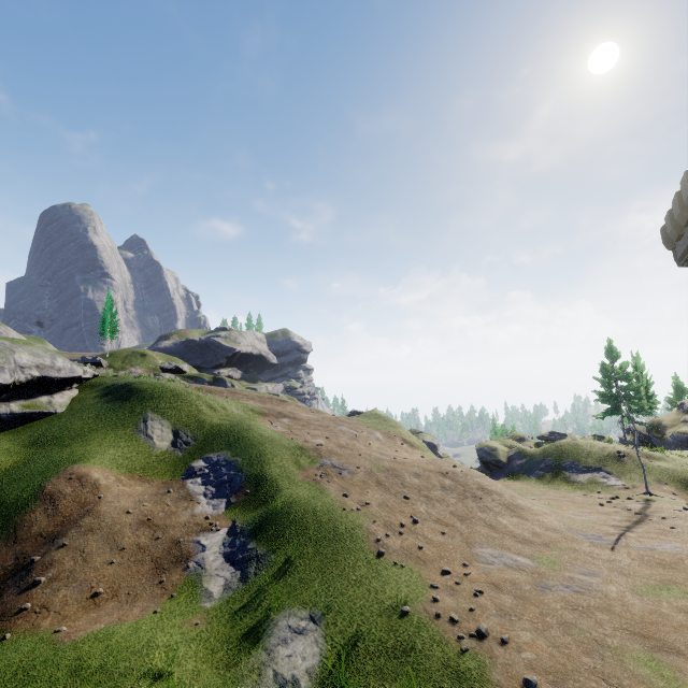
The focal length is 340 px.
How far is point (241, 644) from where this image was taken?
32.5ft

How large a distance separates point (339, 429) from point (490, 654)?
2013 cm

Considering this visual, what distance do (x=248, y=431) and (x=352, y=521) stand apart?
11.8 metres

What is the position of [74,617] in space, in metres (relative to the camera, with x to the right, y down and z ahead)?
(-8.75, 8.89, 11.17)

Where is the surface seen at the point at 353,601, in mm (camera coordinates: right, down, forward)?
(289, 8133, 10867)

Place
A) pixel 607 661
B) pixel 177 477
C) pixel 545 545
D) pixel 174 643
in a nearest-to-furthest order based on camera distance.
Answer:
pixel 607 661 → pixel 174 643 → pixel 545 545 → pixel 177 477

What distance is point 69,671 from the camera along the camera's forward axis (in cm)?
877

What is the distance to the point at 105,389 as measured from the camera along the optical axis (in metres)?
28.4

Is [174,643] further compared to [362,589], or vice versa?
[362,589]

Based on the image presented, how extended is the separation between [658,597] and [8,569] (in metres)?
22.5

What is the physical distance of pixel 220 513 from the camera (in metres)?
16.9

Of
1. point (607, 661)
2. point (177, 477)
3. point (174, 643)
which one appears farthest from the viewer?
point (177, 477)

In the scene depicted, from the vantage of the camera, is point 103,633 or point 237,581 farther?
point 237,581

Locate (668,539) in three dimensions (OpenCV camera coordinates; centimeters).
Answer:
(1339, 806, 1421)

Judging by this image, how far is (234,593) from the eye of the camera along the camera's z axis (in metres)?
11.9

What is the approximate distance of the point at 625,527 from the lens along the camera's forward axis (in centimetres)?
1606

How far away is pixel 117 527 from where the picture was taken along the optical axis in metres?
15.2

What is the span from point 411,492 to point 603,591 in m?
8.41

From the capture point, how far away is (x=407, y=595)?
416 inches

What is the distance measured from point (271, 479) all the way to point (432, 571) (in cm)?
954

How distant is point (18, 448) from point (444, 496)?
80.9ft

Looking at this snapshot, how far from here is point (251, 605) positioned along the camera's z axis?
36.9 ft

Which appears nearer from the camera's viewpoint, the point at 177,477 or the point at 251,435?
the point at 177,477
